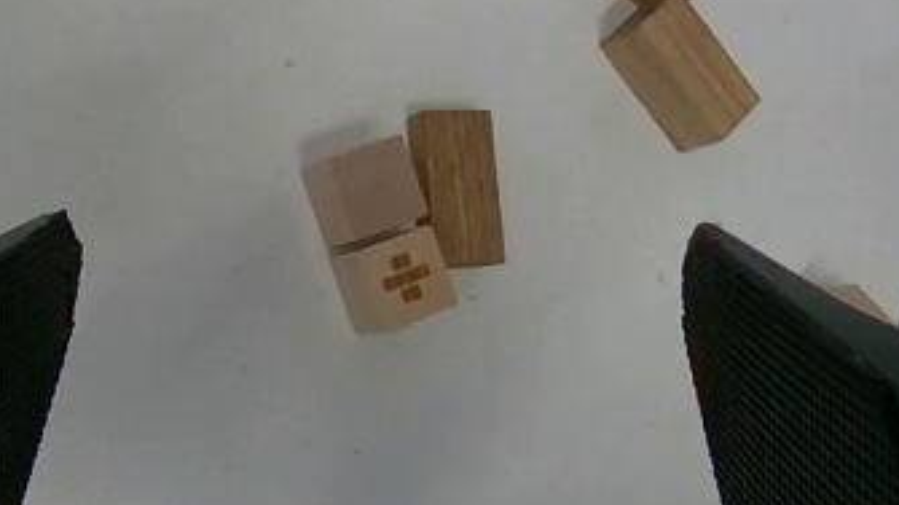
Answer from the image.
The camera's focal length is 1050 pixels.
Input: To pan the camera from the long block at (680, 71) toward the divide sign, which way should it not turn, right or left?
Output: Right
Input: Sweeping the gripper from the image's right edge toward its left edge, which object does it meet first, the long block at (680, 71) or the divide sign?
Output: The long block
